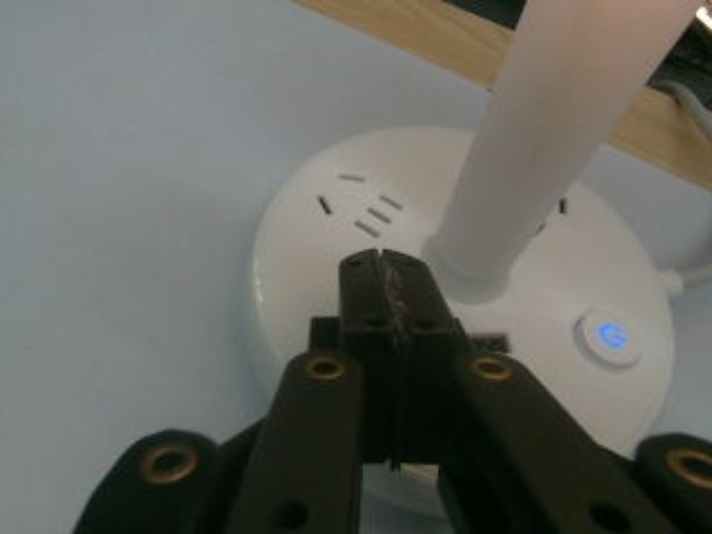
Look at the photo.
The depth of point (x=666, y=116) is 277 mm.
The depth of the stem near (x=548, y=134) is 85 mm.
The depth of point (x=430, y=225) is 140 mm.
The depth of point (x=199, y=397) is 133 mm.
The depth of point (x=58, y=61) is 203 mm.
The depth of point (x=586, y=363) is 122 mm.
